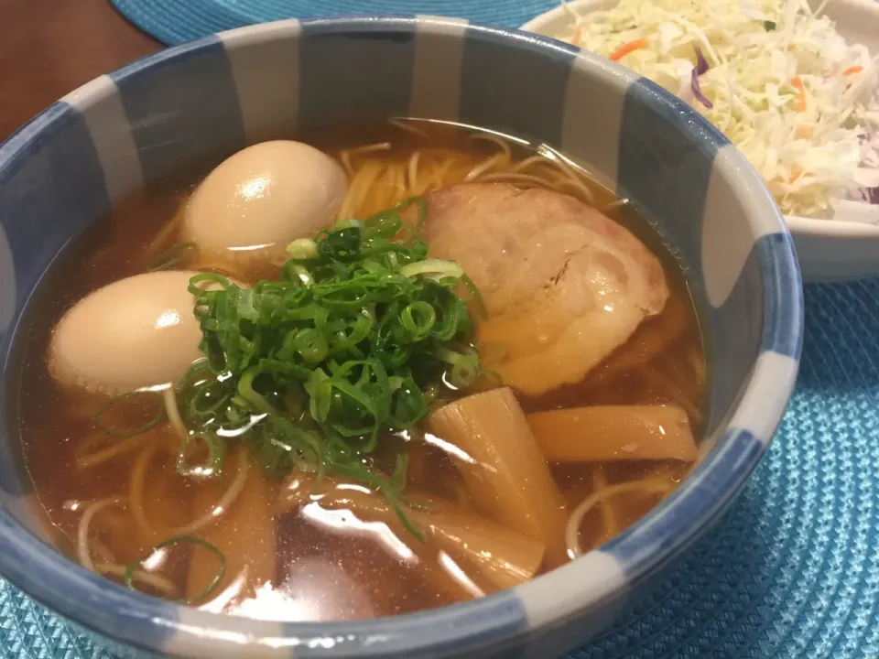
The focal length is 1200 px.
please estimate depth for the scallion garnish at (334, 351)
29.5 cm.
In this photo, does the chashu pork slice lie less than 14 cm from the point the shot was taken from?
No.
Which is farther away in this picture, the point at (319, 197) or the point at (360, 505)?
The point at (319, 197).
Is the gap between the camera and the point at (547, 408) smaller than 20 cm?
No.
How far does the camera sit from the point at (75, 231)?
33.9 cm.
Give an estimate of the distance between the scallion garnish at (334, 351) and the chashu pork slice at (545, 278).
7.3 cm.
